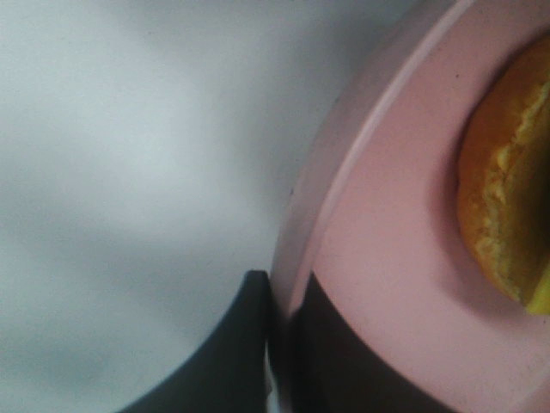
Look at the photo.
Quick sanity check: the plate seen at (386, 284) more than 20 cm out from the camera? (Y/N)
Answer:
N
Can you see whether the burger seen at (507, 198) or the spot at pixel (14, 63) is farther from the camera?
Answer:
the spot at pixel (14, 63)
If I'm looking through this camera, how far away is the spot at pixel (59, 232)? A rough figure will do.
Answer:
about 19 cm
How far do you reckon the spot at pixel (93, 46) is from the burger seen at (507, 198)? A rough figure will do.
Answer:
about 16 cm
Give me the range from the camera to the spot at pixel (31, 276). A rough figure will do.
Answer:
about 19 cm
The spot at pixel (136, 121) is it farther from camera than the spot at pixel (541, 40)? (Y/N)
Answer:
Y
